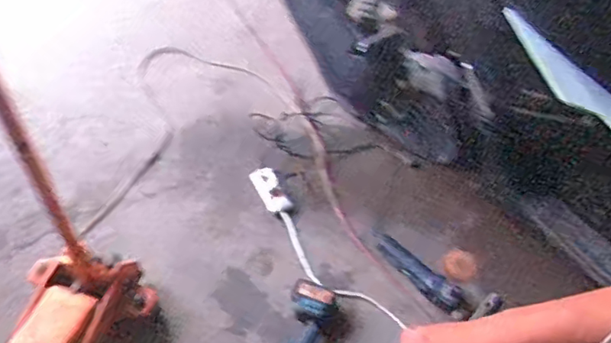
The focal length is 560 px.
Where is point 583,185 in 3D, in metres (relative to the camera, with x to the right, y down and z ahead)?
(0.604, 0.030, 1.209)

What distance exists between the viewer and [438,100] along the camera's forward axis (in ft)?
4.800

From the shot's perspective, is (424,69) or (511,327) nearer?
(511,327)

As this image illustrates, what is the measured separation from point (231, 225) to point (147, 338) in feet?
1.444

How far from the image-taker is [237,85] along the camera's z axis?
2.010m

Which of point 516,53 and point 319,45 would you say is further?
point 319,45

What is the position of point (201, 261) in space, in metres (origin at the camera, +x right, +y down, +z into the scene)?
(-0.309, 0.267, 1.675)

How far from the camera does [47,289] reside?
1.403 m

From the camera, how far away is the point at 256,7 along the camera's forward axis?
2.170m

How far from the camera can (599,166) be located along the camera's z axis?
1.168 meters

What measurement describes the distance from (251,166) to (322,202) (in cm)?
26.1

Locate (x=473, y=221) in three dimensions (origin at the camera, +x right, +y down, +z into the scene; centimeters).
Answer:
(42.0, 12.6, 140.0)

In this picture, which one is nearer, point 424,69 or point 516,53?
point 516,53

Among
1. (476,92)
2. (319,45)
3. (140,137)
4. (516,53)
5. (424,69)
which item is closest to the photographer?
(516,53)

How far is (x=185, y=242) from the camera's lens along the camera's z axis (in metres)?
1.708

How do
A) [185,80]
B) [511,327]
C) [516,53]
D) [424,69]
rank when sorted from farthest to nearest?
[185,80] > [424,69] > [516,53] > [511,327]

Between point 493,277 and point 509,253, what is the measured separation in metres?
0.074

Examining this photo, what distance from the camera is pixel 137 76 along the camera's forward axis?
217.6 centimetres

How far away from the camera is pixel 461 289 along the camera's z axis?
1.383 m

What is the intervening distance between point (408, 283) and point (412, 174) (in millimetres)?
332

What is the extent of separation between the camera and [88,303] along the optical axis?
4.439 feet

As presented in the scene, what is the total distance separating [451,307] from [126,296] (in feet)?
2.676

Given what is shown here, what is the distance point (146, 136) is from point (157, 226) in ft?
1.093
